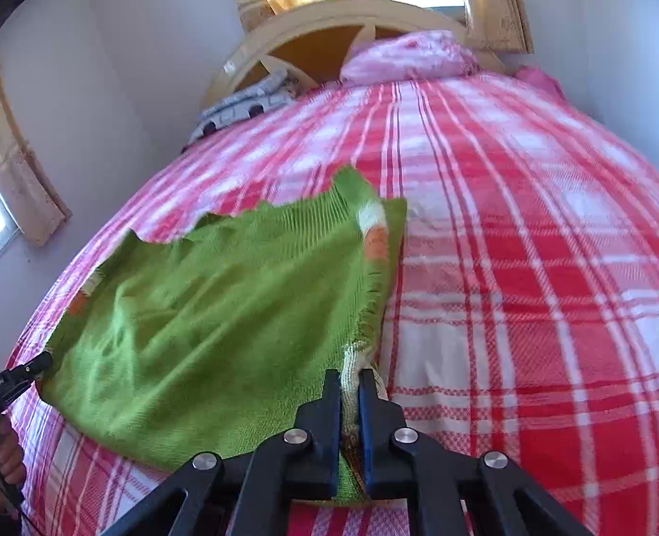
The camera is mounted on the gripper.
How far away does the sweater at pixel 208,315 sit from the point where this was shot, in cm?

I'd estimate 20.1 centimeters.

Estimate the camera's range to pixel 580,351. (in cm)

Looks like 11.4 centimeters.

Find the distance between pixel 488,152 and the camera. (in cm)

Roughly 31.1 centimeters from the viewpoint.

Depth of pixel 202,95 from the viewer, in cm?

158.1 centimeters from the camera.

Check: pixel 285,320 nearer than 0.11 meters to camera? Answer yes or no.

no

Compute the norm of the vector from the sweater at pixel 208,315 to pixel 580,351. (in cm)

They're about 24.4 centimeters apart.

